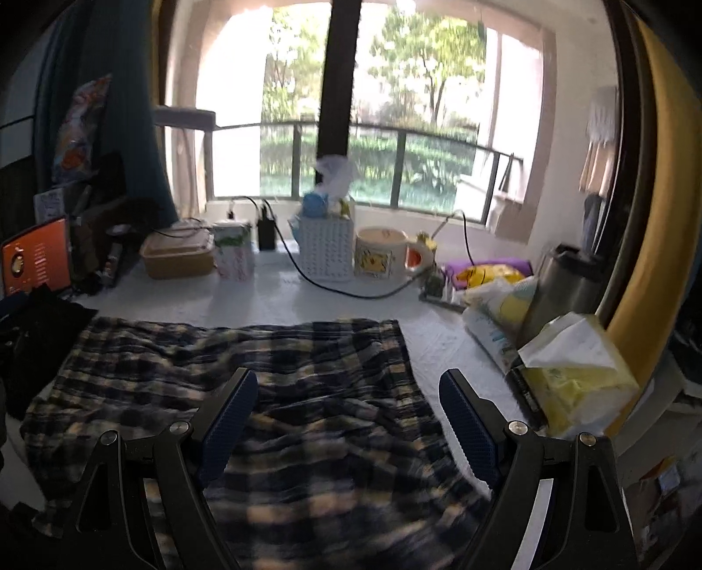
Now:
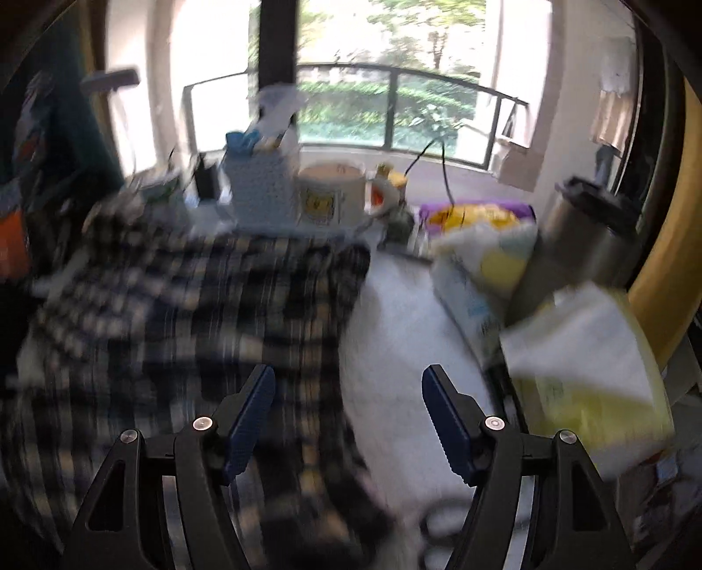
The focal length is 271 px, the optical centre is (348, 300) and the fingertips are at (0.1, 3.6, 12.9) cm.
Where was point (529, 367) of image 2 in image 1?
[536, 365]
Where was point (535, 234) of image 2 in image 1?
[535, 285]
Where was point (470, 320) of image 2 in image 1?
[494, 344]
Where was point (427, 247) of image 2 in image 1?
[462, 297]
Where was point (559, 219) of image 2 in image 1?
[551, 274]
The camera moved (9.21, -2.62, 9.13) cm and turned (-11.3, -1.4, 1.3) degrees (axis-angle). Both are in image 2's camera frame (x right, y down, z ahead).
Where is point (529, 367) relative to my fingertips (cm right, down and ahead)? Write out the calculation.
In image 1: (536, 365)
Lens distortion: too large to triangulate
Depth by eye ~ 13.6 cm
Right of the camera ~ 11.2 cm
Down from the camera ~ 4.2 cm
From the fingertips = (right, down, depth) - fingertips = (11.2, 4.2, 13.6) - (0.1, 3.6, 12.9) = (11.1, 0.6, 0.7) cm
If I closed now, would that point be between the fingertips? no
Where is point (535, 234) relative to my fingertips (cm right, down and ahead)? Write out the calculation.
In image 1: (535, 285)
Lens distortion: too large to triangulate
Depth by eye ~ 17.6 cm
Right of the camera ~ 15.1 cm
Down from the camera ~ -5.3 cm
From the fingertips = (right, down, depth) - fingertips = (15.1, -5.3, 17.6) - (0.1, 3.6, 12.9) = (15.0, -8.9, 4.7) cm
If I closed now, would that point be between the fingertips? no
